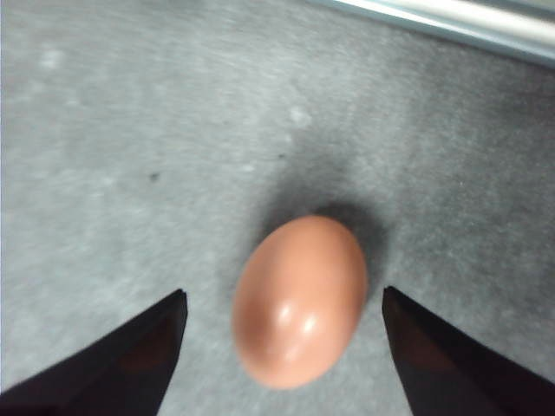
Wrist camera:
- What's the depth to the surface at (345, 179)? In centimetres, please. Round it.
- 16 cm or so.
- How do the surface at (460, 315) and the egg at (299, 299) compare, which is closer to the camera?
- The nearer one is the egg at (299, 299).
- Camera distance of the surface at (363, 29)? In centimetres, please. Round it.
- It's about 16 cm away.
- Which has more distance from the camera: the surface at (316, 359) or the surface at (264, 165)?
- The surface at (264, 165) is further away.
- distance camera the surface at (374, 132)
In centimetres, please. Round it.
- Estimated at 16 cm.
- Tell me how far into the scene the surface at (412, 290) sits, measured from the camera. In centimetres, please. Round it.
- 15 cm or so.
